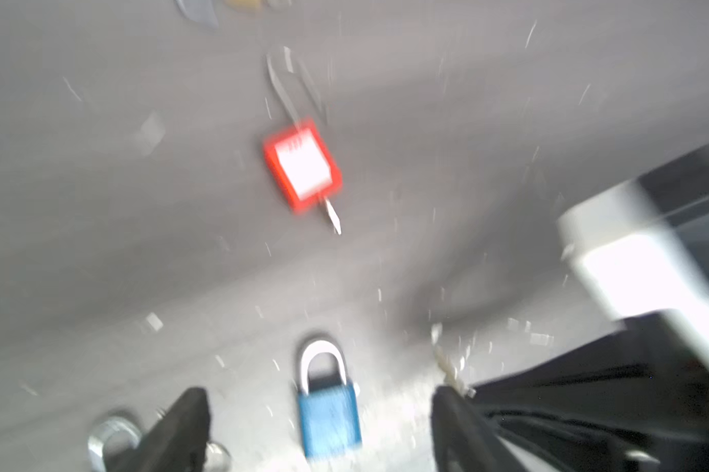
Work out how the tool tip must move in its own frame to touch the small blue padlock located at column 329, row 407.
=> Right by 1.0 cm / down by 11.2 cm / forward by 8.1 cm
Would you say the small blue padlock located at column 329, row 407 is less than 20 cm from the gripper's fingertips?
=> Yes
